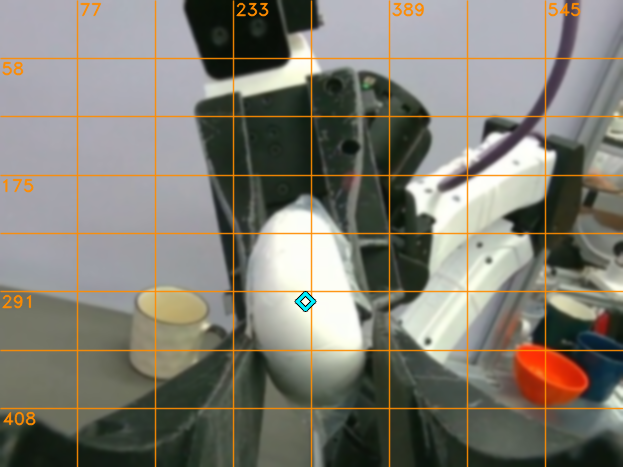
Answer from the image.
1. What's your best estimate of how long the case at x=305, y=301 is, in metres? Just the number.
0.052
